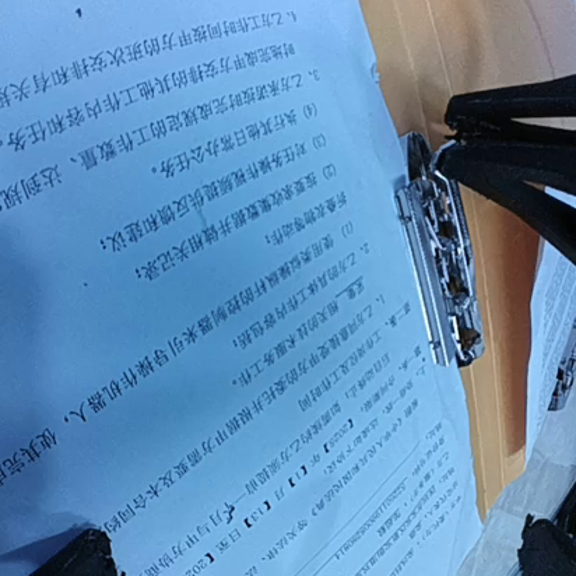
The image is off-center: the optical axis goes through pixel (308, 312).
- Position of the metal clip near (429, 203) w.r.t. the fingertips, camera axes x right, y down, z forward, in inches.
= (1.6, -3.5, 2.7)
